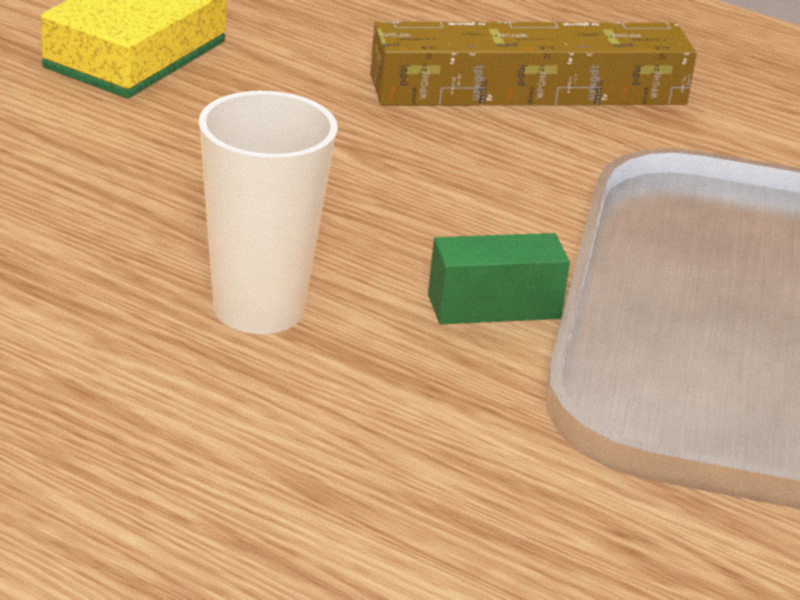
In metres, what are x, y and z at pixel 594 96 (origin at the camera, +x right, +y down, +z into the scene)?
(0.121, -0.127, 1.205)

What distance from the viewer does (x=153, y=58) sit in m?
1.17

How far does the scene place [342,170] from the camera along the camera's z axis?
3.656ft

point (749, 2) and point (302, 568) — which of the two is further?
point (749, 2)

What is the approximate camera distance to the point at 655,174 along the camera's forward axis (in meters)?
1.14

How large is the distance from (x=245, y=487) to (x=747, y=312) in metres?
0.30

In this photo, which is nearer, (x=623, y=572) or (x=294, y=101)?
(x=623, y=572)

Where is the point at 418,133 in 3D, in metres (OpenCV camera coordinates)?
(0.011, -0.100, 1.159)

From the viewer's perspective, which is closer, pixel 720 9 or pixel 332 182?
pixel 332 182

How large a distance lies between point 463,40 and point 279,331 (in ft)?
0.96

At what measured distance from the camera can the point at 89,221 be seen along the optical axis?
1.04 metres

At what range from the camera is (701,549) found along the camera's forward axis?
85.8cm

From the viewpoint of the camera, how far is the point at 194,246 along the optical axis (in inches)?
40.66

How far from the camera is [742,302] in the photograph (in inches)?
40.39

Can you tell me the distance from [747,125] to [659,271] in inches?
7.85

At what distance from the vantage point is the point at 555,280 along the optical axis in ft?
3.24

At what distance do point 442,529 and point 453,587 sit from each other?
0.04 metres

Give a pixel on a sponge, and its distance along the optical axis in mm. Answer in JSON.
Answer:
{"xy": [128, 40], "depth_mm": 1148}
